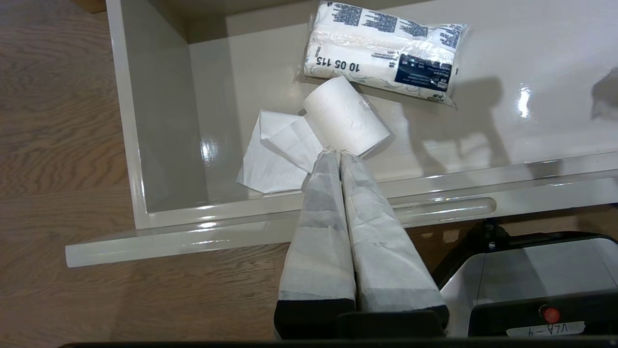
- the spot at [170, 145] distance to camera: 36.8 cm
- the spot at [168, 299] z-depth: 88.0 cm
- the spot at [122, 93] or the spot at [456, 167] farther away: the spot at [456, 167]
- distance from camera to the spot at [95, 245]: 25.1 cm
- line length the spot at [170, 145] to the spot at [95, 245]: 15.0 cm
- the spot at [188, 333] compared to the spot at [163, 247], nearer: the spot at [163, 247]
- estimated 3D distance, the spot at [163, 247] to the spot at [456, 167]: 37.5 cm
